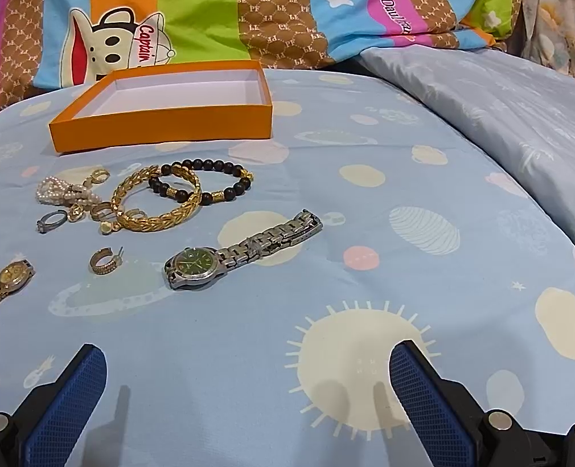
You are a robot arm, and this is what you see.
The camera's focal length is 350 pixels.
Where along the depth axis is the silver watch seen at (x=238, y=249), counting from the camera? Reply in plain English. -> Maybe 7.3 inches.
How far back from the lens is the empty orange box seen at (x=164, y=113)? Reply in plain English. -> It's about 10.7 inches away.
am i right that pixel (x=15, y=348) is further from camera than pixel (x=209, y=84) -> no
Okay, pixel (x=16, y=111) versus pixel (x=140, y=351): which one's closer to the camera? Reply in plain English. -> Should be pixel (x=140, y=351).
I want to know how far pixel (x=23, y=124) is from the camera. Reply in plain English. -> Its depth is about 13.7 inches.
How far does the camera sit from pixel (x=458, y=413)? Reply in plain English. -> 2.8 inches, roughly.
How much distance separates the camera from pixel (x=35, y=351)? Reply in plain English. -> The depth is 5.0 inches.
